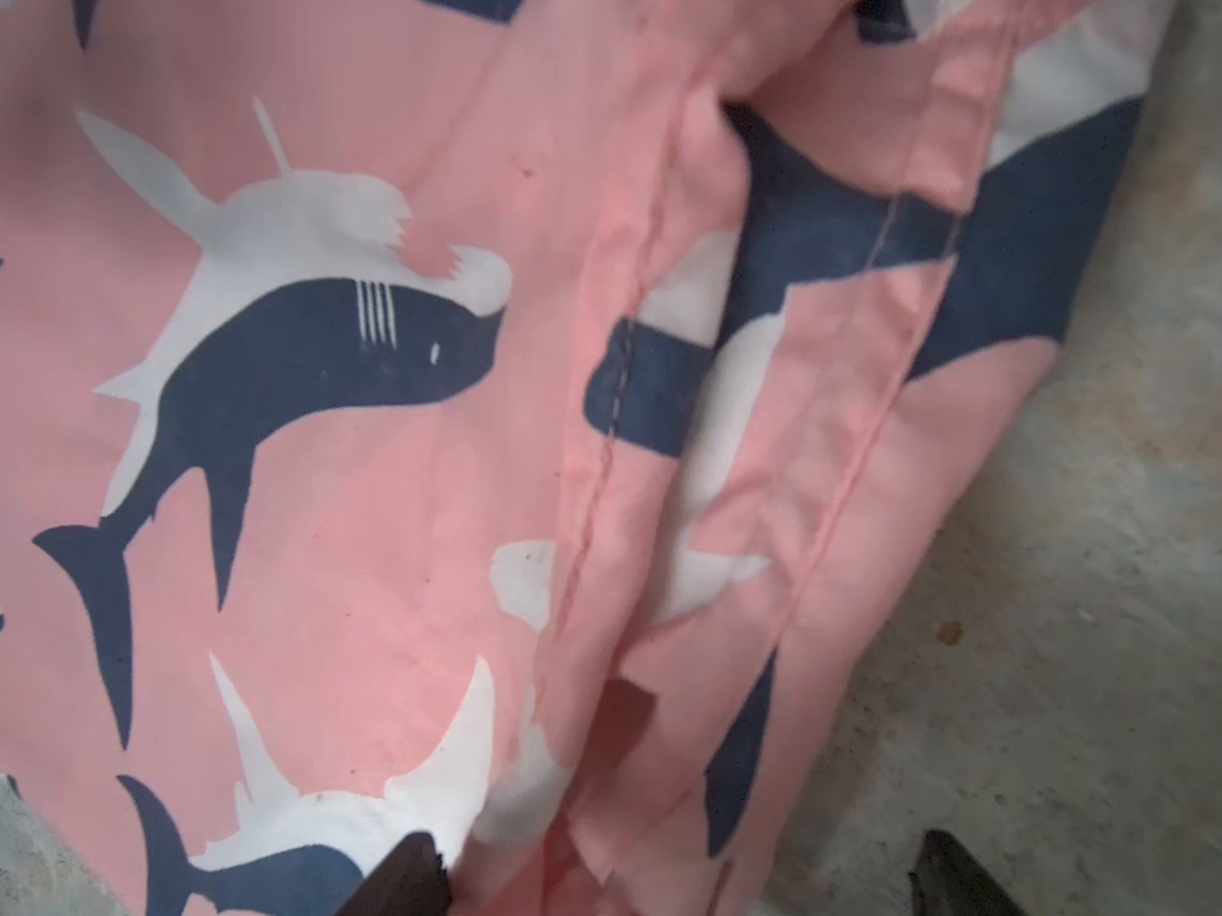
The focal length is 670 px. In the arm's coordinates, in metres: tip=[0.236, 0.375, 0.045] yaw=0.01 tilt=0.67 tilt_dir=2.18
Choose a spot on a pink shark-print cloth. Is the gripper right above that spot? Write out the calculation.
Pink shark-print cloth: at (414, 260)
Spot straight below the gripper: (680, 841)
Offset right in the image ≈ -0.047 m
Offset up in the image ≈ 0.090 m
Image right, in the arm's axes = (cos(yaw), sin(yaw)) = (cos(0.01), sin(0.01)) = (1.000, 0.010)
Image up, in the arm's axes = (-sin(yaw), cos(yaw)) = (-0.010, 1.000)
Move = offset right × image right + offset up × image up = -0.047 × (1.000, 0.010) + 0.090 × (-0.010, 1.000) = (-0.048, 0.090) m
New position = tip + move = (0.236, 0.375) + (-0.048, 0.090) = (0.188, 0.465) m
Distance to move = √((-0.048)² + 0.090²) = 0.102 m
Lined up (within 0.02 m)? 0.102 ≥ 0.02, so no
